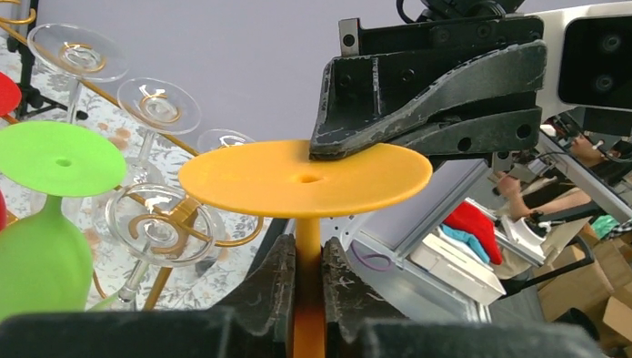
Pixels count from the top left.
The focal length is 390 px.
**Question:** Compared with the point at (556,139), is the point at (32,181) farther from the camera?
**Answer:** Nope

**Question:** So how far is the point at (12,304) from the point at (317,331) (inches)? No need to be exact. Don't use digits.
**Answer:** Eleven inches

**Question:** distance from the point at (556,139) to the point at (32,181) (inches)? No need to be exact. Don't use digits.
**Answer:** Forty-one inches

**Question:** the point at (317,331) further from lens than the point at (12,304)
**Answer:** Nope

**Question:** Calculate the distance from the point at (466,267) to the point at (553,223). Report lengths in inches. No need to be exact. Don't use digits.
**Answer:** Twenty-two inches

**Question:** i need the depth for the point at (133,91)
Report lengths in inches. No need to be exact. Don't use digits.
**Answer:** Thirteen inches

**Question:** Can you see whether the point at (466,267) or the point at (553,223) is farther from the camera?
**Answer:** The point at (553,223)

